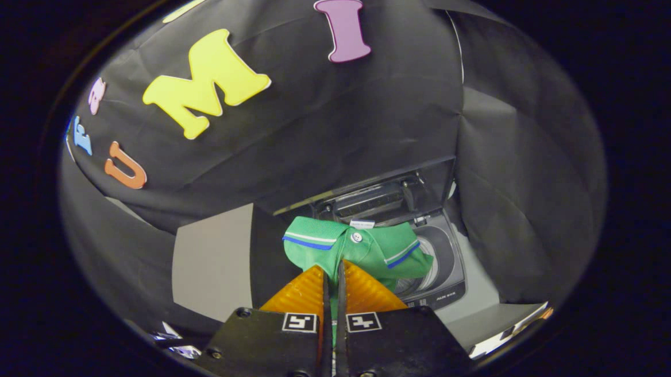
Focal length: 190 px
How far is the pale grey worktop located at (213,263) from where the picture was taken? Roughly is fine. Approximately 12 inches.
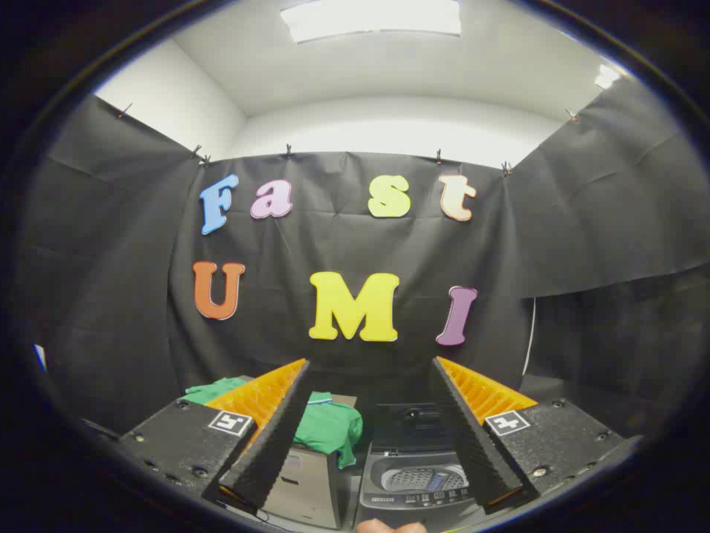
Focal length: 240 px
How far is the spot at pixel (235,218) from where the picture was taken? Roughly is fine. Approximately 41 inches.
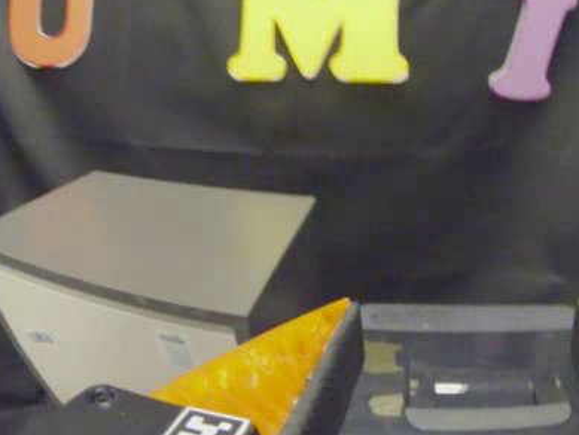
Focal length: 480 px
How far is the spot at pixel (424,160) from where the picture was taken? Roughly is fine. Approximately 37 inches.
